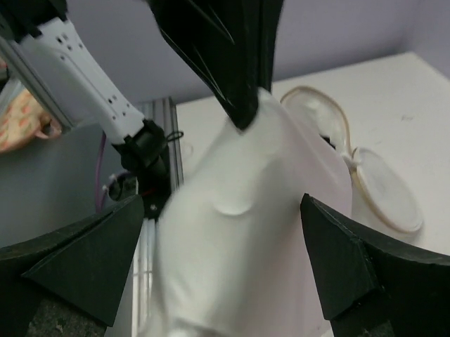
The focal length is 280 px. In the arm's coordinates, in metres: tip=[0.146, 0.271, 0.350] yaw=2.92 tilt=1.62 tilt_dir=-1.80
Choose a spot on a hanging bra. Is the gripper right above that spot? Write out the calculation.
Hanging bra: at (246, 232)
Where the gripper would land: (220, 201)
Gap right in the picture ≈ 0.014 m
Gap up in the picture ≈ -0.023 m
Picture right, in the arm's axes = (cos(yaw), sin(yaw)) = (cos(2.92), sin(2.92)) = (-0.976, 0.220)
Picture up, in the arm's axes = (-sin(yaw), cos(yaw)) = (-0.220, -0.976)
Move = gap right × picture right + gap up × picture up = 0.014 × (-0.976, 0.220) + (-0.023) × (-0.220, -0.976) = (-0.009, 0.026) m
Goal = tip + move = (0.146, 0.271) + (-0.009, 0.026) = (0.137, 0.297) m
Length of the move = √((-0.009)² + 0.026²) = 0.028 m
Lined up (within 0.02 m)? 0.028 ≥ 0.02, so no
